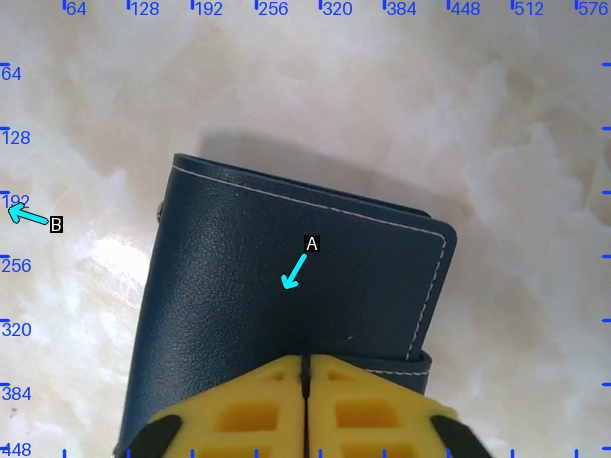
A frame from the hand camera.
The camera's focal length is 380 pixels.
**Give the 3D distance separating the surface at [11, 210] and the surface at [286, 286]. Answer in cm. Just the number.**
8.6

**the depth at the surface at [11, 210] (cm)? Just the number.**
10.9

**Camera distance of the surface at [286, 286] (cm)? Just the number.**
9.2

